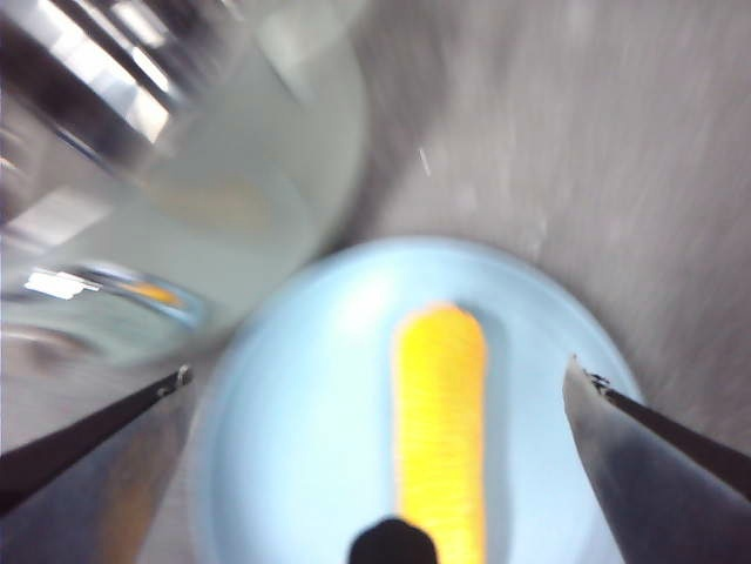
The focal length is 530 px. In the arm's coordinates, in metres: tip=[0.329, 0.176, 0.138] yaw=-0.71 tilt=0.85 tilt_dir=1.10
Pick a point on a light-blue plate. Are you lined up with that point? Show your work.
Light-blue plate: pixel (296, 475)
Going straight down, the gripper lands at: (439, 438)
Gap right in the image ≈ -0.077 m
Gap up in the image ≈ -0.009 m
Image right, in the arm's axes = (cos(yaw), sin(yaw)) = (cos(-0.71), sin(-0.71)) = (0.758, -0.652)
Image up, in the arm's axes = (-sin(yaw), cos(yaw)) = (0.652, 0.758)
Move = gap right · image right + gap up · image up = -0.077 · (0.758, -0.652) + (-0.009) · (0.652, 0.758) = (-0.064, 0.043) m
Target = tip + move = (0.329, 0.176) + (-0.064, 0.043) = (0.265, 0.219) m
Distance to move = √((-0.064)² + 0.043²) = 0.077 m
Lined up (within 0.02 m)? 0.077 ≥ 0.02, so no
